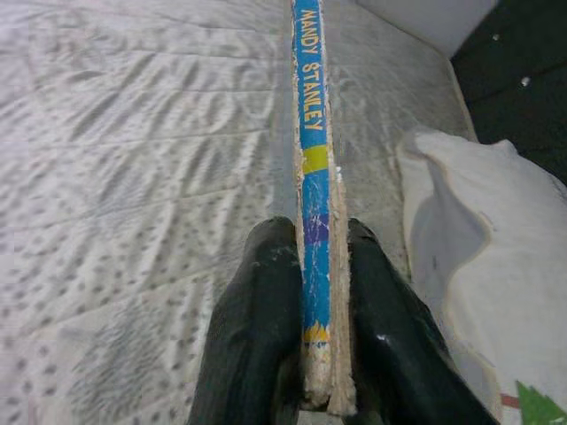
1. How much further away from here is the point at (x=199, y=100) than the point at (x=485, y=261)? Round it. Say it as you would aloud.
Thirteen centimetres.
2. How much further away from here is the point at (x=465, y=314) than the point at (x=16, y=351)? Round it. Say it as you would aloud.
Thirteen centimetres.
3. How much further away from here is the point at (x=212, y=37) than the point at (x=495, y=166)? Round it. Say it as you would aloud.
Twelve centimetres.
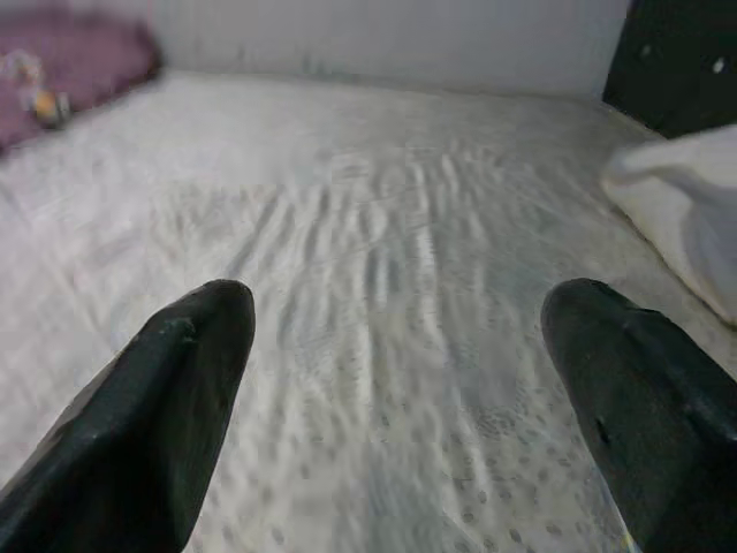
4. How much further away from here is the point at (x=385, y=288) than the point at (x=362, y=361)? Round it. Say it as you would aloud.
Nine centimetres.
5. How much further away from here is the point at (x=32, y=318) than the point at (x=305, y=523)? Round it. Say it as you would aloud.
Fourteen centimetres.
